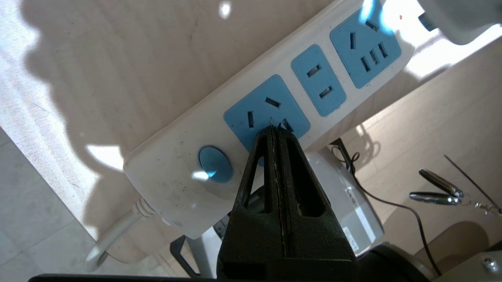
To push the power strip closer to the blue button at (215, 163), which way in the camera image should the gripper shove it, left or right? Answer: left
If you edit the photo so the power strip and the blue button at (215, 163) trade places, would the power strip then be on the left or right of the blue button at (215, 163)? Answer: left
